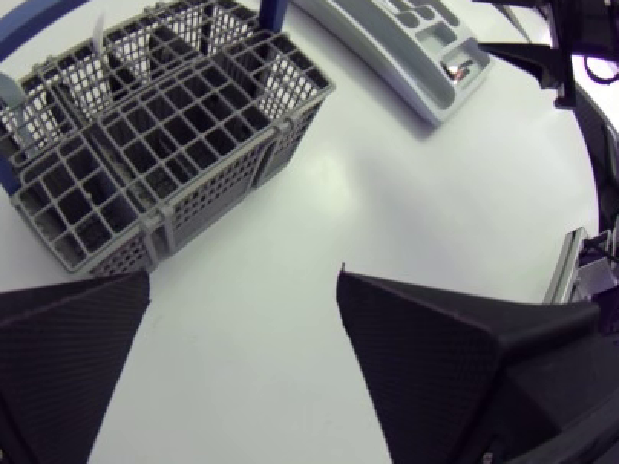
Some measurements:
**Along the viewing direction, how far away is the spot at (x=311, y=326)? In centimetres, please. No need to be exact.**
Roughly 30 cm from the viewpoint.

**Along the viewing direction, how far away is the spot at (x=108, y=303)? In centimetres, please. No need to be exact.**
Roughly 7 cm from the viewpoint.

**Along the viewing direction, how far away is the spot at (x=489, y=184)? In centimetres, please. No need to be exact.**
Roughly 44 cm from the viewpoint.

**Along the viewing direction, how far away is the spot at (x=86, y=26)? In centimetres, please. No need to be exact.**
Roughly 31 cm from the viewpoint.

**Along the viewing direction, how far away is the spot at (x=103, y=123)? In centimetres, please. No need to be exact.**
Roughly 17 cm from the viewpoint.

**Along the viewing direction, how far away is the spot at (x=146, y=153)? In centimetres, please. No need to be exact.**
Roughly 18 cm from the viewpoint.

